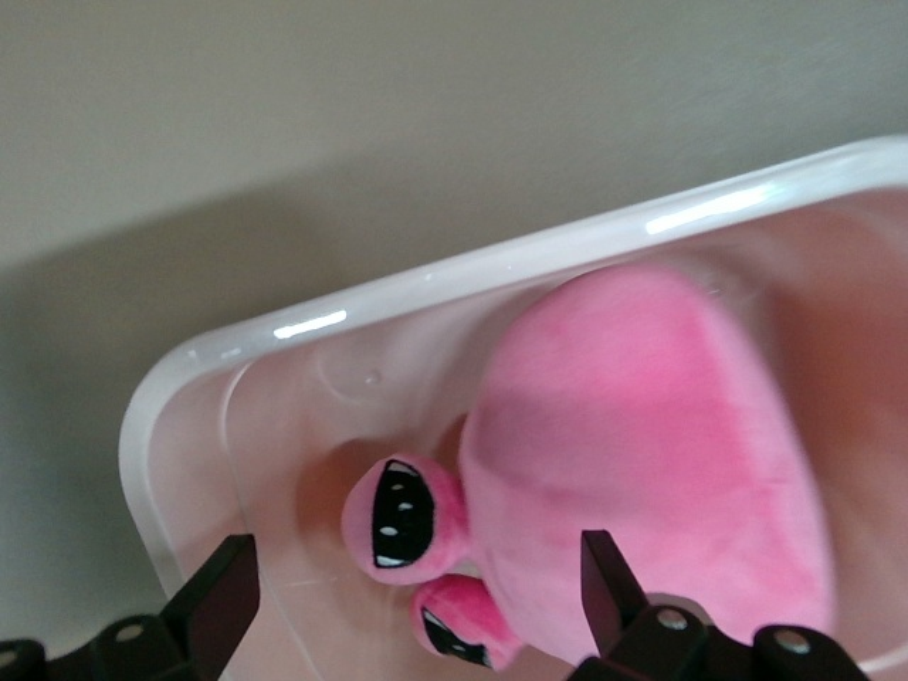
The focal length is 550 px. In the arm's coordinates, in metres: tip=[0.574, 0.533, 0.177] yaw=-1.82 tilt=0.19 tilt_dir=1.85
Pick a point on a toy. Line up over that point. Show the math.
Toy: pixel (629, 417)
Going straight down, the gripper lands at: (461, 439)
Gap right in the image ≈ 0.069 m
Gap up in the image ≈ 0.016 m
Image right, in the arm's axes = (cos(yaw), sin(yaw)) = (cos(-1.82), sin(-1.82)) = (-0.247, -0.969)
Image up, in the arm's axes = (-sin(yaw), cos(yaw)) = (0.969, -0.247)
Move = gap right × image right + gap up × image up = 0.069 × (-0.247, -0.969) + 0.016 × (0.969, -0.247) = (-0.002, -0.071) m
New position = tip + move = (0.574, 0.533) + (-0.002, -0.071) = (0.572, 0.462) m
Distance to move = √((-0.002)² + (-0.071)²) = 0.071 m
Lined up to begin with (within 0.02 m)? 0.071 ≥ 0.02, so no
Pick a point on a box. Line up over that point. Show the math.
Box: pixel (253, 426)
Going straight down, the gripper lands at: (461, 439)
Gap right in the image ≈ -0.113 m
Gap up in the image ≈ -0.008 m (measured parallel to the ground, though from here the point appears above the landing spot)
Image right, in the arm's axes = (cos(yaw), sin(yaw)) = (cos(-1.82), sin(-1.82)) = (-0.247, -0.969)
Image up, in the arm's axes = (-sin(yaw), cos(yaw)) = (0.969, -0.247)
Move = gap right × image right + gap up × image up = -0.113 × (-0.247, -0.969) + (-0.008) × (0.969, -0.247) = (0.020, 0.111) m
New position = tip + move = (0.574, 0.533) + (0.020, 0.111) = (0.594, 0.644) m
Distance to move = √(0.020² + 0.111²) = 0.113 m
Lined up to begin with (within 0.02 m)? 0.113 ≥ 0.02, so no
